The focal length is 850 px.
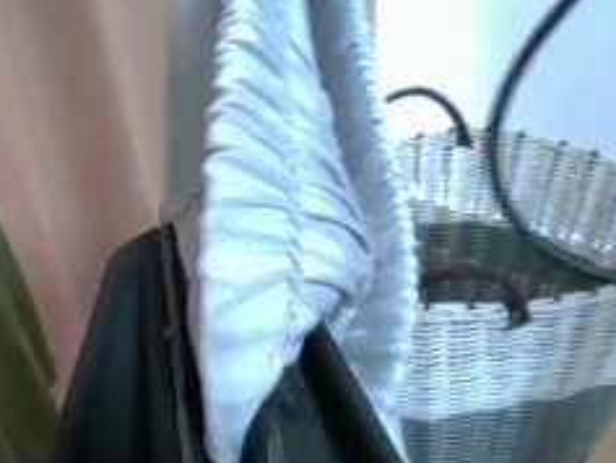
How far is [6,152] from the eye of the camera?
774 millimetres

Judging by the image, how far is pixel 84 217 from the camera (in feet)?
2.91

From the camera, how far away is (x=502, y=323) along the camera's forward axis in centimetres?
86.1

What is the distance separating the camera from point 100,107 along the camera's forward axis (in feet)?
2.82

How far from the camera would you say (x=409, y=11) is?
1421 mm

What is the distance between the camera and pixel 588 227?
45.18 inches

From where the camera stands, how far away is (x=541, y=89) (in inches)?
59.84

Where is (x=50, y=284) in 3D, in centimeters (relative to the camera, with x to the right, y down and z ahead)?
(-27.6, 5.6, 88.0)

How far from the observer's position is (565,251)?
1.13 metres

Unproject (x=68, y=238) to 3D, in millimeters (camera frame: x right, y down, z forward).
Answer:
(-254, 5, 876)

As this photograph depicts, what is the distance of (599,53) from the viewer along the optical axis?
144.5cm

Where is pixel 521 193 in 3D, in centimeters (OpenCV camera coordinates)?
(26.2, -4.6, 115.9)
